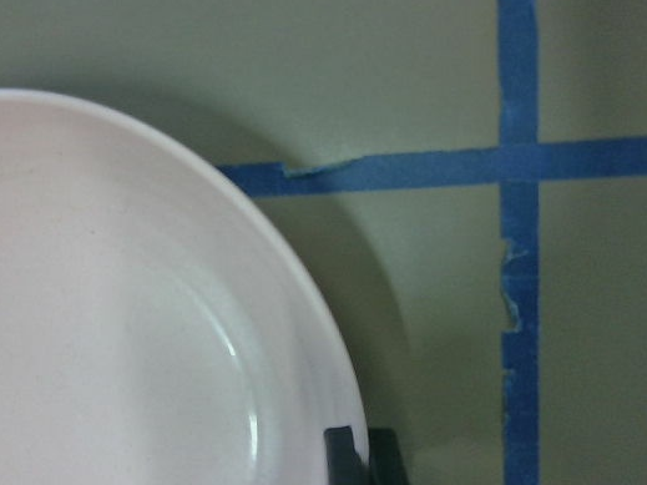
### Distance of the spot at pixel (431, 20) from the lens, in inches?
6.0 inches

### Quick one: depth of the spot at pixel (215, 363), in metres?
0.168 metres

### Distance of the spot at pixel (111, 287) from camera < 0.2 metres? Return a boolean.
True

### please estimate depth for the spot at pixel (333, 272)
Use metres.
0.168 metres

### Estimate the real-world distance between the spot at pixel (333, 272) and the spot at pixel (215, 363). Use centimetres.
4.4 centimetres

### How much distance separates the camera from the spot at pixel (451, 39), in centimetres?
15.2 centimetres

